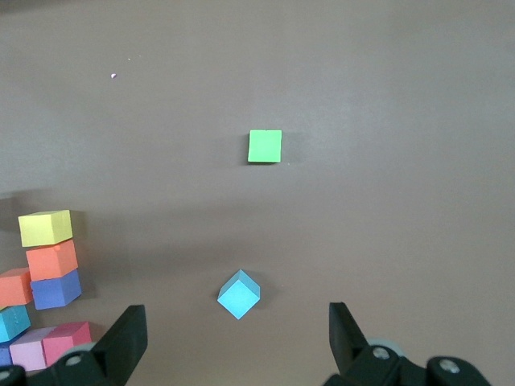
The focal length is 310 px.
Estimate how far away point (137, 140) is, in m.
0.63
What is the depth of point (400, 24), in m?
0.60
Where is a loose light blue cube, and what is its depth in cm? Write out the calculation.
Pixel: (238, 295)
Endpoints: (225, 308), (253, 280)
Size in the image = √((253 - 225)² + (308 - 280)²) = 40 px
Physical size ≈ 7.5 cm
Depth = focal length · physical size / size in the image = 310 · 7.5 / 40 = 58.1 cm
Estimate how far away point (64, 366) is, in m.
0.10
